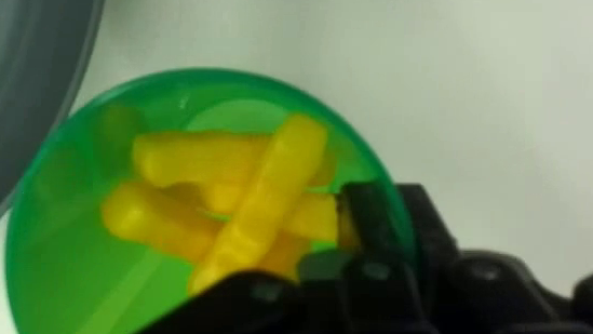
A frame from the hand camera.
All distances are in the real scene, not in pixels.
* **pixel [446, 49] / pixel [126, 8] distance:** 10 centimetres
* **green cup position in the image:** [70, 263]
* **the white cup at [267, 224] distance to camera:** not visible
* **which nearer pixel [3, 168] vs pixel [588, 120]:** pixel [3, 168]
